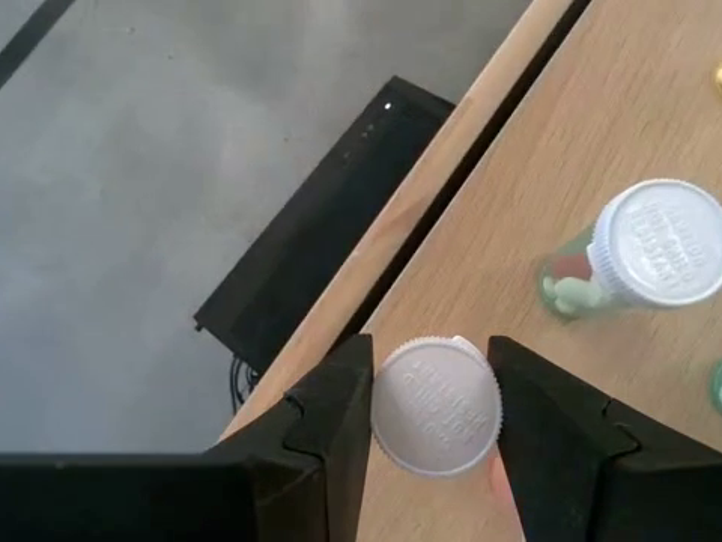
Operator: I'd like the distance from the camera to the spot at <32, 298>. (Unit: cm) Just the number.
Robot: 120.1
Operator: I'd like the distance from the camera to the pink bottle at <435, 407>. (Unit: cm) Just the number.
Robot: 9.2
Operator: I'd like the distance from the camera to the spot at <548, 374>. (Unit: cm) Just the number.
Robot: 8.2
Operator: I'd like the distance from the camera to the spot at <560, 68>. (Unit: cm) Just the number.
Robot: 16.2
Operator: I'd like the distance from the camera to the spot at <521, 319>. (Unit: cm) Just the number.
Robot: 15.0
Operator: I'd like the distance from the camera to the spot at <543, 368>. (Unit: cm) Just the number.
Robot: 8.5
